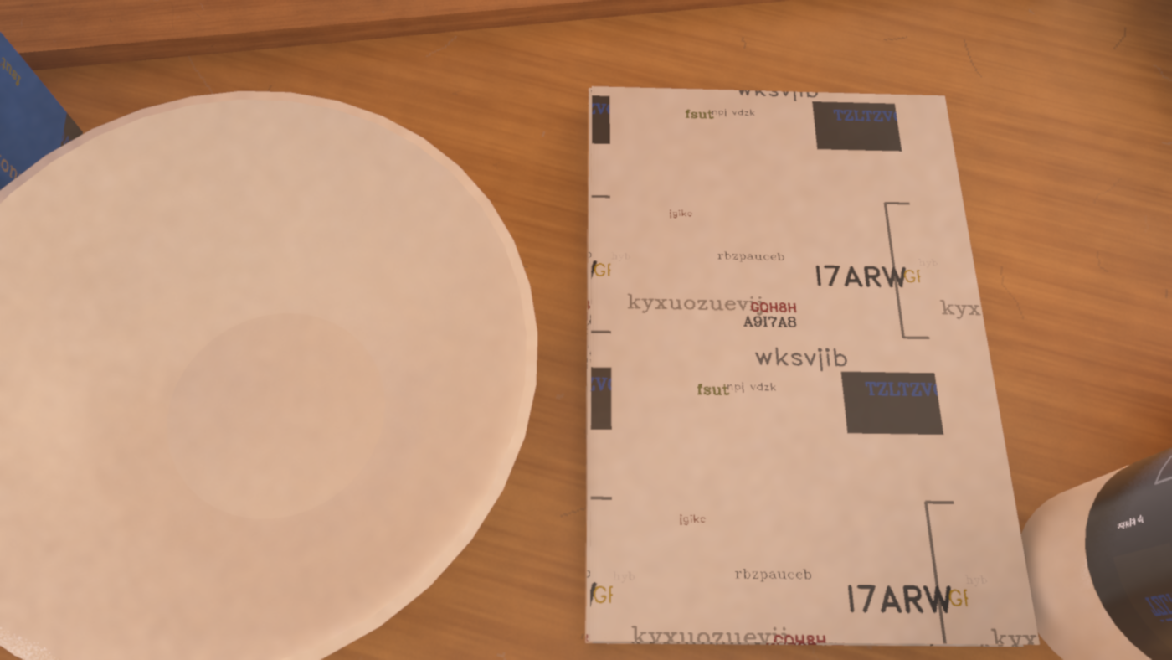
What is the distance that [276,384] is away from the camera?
0.962ft

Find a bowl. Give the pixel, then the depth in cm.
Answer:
(248, 380), 29.3 cm

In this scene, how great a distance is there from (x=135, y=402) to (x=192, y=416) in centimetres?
1.8

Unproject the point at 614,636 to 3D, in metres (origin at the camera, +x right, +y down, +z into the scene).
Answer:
(0.008, 0.088, 0.261)

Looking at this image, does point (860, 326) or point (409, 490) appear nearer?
point (409, 490)

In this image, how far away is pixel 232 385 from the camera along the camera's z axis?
293 millimetres

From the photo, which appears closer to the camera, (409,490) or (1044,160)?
(409,490)

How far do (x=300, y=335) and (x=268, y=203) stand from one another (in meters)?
0.044

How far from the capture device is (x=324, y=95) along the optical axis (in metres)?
0.341

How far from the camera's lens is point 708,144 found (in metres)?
0.326

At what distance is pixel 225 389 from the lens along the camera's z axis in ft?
0.958

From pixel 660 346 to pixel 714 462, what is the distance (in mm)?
41

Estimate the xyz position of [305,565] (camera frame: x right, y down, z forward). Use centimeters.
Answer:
(-8.2, 6.9, 26.6)

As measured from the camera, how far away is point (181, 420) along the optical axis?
11.33 inches

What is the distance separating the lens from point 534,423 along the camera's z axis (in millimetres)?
296

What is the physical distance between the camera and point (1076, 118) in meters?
0.349

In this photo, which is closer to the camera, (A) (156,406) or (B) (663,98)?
(A) (156,406)

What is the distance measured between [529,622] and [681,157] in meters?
0.165
